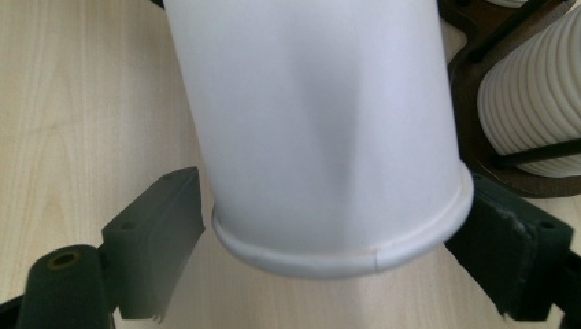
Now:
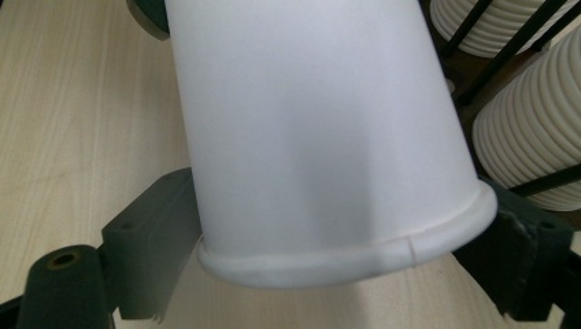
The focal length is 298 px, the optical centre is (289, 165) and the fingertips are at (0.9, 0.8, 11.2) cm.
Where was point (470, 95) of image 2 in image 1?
[482, 51]
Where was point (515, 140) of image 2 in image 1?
[521, 107]
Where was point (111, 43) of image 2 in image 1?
out of view
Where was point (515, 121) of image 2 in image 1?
[525, 86]
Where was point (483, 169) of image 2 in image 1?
[483, 134]
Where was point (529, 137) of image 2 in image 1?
[536, 105]
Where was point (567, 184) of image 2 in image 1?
[567, 156]
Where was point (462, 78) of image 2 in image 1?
[476, 32]
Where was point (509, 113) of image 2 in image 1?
[519, 76]
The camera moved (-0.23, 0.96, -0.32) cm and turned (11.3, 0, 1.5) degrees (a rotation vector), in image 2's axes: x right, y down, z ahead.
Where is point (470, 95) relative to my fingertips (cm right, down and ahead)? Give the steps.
Match in image 1: (482, 51)
Lens distortion: small
Corrected for the turn = (482, 51) rotated by (-11.3, 0, -1.5) degrees = (469, 110)
Parallax in y = 110 - 95 = 15 px
Pixels from centre = 110 - 165 = -55 px
Depth = (focal length × move down - pixels from centre × move ahead) / parallax = (298 × 0.96 - (-55) × (-0.32)) / 15 = (286.08 - 17.6) / 15 = 268.48 / 15 = 17.9 cm
Right of the camera = (x - centre x) × depth / focal length = (470 - 289) × 17.9 / 298 = 10.9 cm
Down from the camera = (y - centre y) × depth / focal length = (95 - 165) × 17.9 / 298 = -4.2 cm
From the fingertips = (right, down, depth) - fingertips = (10.9, -4.2, 17.9) - (0.9, 0.8, 11.2) = (10.0, -5.0, 6.7) cm
If I closed now, would that point be between the fingertips? no
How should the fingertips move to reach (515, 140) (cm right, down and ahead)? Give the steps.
Match in image 1: (521, 107)
Lens distortion: small
Corrected for the turn = (521, 107) rotated by (-11.3, 0, -1.5) degrees = (515, 161)
Parallax in y = 161 - 140 = 21 px
Pixels from centre = 161 - 165 = -4 px
Depth = (focal length × move down - pixels from centre × move ahead) / parallax = (298 × 0.96 - (-4) × (-0.32)) / 21 = (286.08 - 1.28) / 21 = 284.8 / 21 = 13.6 cm
Right of the camera = (x - centre x) × depth / focal length = (515 - 289) × 13.6 / 298 = 10.3 cm
Down from the camera = (y - centre y) × depth / focal length = (140 - 165) × 13.6 / 298 = -1.1 cm
From the fingertips = (right, down, depth) - fingertips = (10.3, -1.1, 13.6) - (0.9, 0.8, 11.2) = (9.4, -1.9, 2.4) cm
If I closed now, would that point be between the fingertips? no
